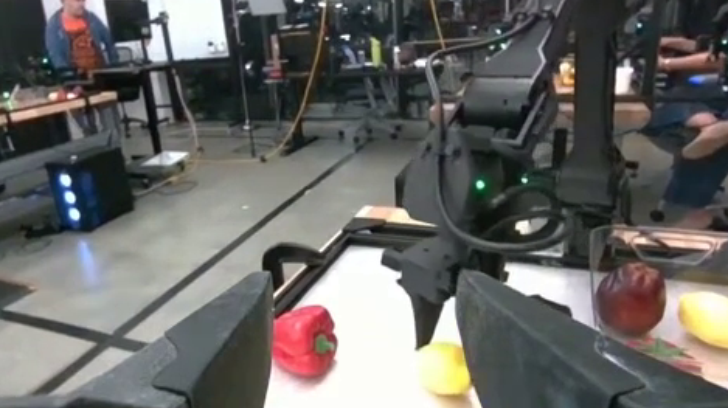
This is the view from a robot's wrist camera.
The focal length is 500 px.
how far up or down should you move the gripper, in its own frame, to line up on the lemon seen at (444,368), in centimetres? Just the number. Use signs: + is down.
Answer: 25.8
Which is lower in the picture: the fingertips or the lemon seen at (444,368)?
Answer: the lemon seen at (444,368)
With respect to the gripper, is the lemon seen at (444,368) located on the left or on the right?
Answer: right
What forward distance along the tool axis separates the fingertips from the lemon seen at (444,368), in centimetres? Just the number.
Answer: 31.2
